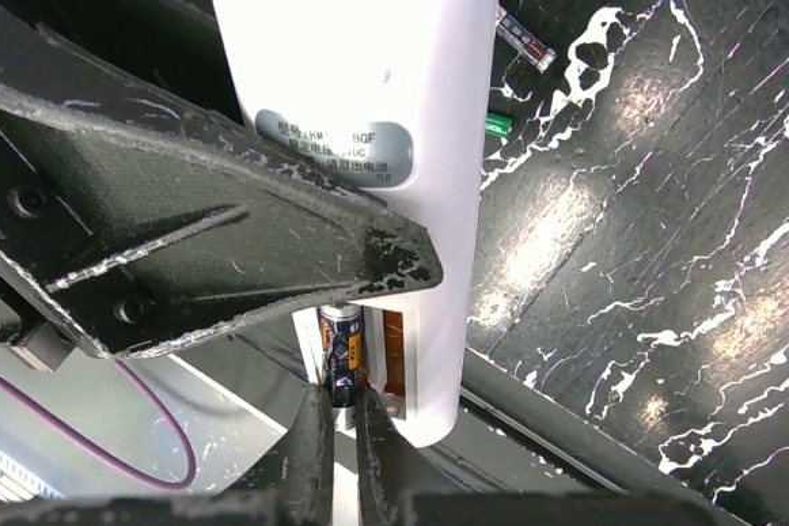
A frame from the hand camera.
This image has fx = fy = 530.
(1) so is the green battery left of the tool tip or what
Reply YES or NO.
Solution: NO
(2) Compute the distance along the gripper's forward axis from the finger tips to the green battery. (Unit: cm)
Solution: 18.7
